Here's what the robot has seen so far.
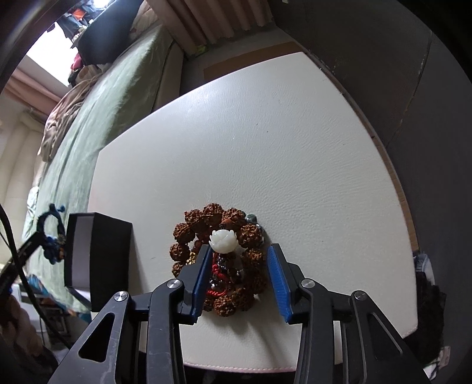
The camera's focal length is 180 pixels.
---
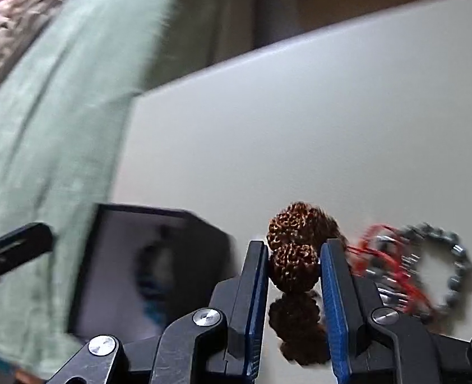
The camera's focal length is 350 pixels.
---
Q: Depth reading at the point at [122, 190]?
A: Approximately 36.0 cm.
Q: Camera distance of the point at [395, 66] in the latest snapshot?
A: Approximately 24.8 cm.
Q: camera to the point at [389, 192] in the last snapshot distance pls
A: Approximately 21.6 cm.
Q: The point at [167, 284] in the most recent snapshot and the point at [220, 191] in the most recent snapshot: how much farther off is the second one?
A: Approximately 8.5 cm.
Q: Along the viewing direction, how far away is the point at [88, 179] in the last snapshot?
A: Approximately 40.5 cm.
